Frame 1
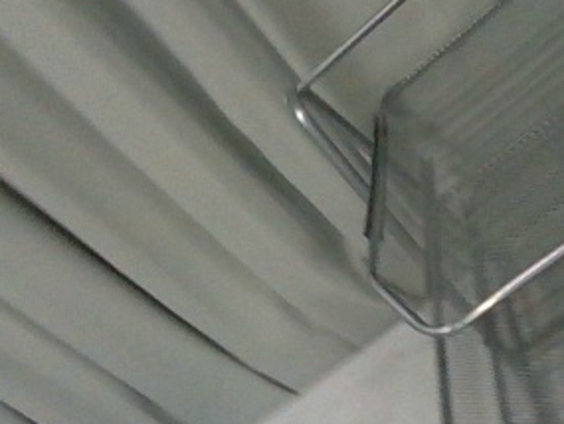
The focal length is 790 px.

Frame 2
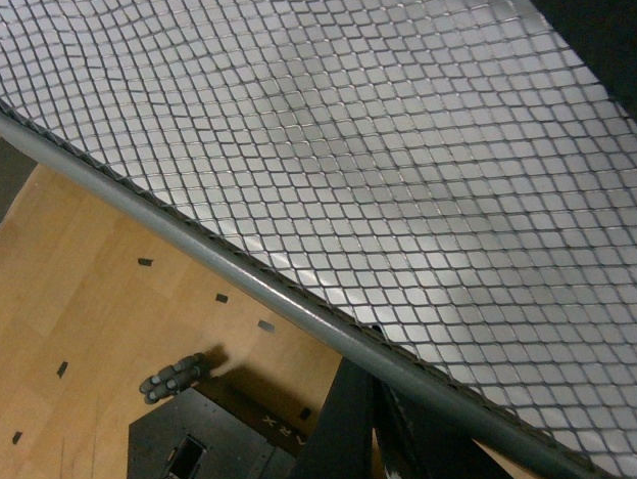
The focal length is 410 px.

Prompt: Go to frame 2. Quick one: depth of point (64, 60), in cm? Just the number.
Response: 10.5

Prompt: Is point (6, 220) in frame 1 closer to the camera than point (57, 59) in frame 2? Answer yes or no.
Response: no

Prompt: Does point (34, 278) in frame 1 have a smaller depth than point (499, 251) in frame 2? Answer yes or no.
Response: no

